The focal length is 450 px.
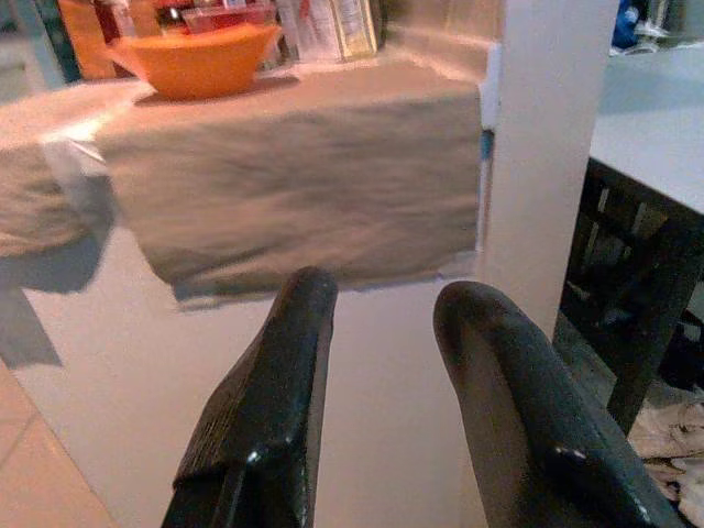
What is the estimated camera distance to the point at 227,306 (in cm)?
47.1

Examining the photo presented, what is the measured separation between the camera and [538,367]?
0.218 feet

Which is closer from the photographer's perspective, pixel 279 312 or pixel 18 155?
pixel 279 312

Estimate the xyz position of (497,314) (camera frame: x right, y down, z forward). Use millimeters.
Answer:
(25, 9, 80)

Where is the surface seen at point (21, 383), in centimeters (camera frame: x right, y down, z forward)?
(-38.8, 13.7, 50.7)

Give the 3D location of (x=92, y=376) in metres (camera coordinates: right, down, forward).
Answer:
(-0.307, 0.130, 0.511)

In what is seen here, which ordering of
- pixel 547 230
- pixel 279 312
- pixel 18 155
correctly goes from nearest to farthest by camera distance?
1. pixel 279 312
2. pixel 18 155
3. pixel 547 230

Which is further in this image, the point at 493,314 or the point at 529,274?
the point at 529,274

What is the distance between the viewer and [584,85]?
0.38 m

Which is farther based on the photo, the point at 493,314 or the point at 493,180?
the point at 493,180

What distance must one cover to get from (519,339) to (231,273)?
39.0 centimetres

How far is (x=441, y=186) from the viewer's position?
40.7 centimetres

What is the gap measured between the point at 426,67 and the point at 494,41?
0.12 meters

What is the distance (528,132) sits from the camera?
1.292 feet

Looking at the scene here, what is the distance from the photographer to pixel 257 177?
385 mm

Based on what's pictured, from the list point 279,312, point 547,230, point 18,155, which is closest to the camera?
point 279,312

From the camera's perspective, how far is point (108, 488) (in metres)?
0.63

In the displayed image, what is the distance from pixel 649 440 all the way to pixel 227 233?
73.3 centimetres

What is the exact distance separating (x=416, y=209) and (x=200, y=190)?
194 millimetres

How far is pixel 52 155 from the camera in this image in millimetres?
363

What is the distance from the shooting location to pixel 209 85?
439mm

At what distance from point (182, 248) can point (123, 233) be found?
0.213 feet

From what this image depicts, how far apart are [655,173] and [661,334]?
0.17m
